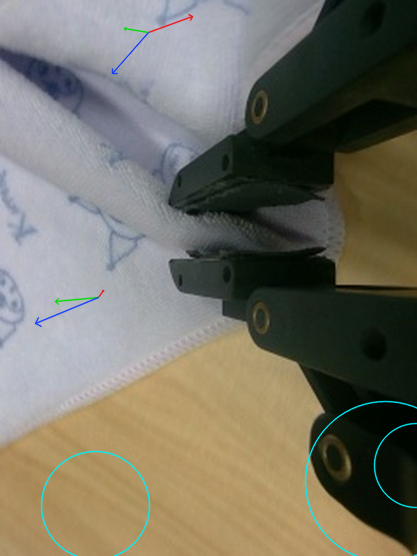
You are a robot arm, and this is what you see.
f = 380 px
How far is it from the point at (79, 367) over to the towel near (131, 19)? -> 11.0 cm
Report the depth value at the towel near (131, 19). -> 9.9 cm
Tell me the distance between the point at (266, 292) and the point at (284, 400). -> 6.1 cm
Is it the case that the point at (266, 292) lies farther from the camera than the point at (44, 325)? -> no
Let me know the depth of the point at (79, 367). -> 13.3 cm
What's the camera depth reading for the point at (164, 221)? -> 10.7 cm
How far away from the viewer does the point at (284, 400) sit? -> 12.1 cm
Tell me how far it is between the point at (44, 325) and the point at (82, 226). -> 4.1 cm
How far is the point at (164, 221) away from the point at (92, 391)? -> 7.1 cm
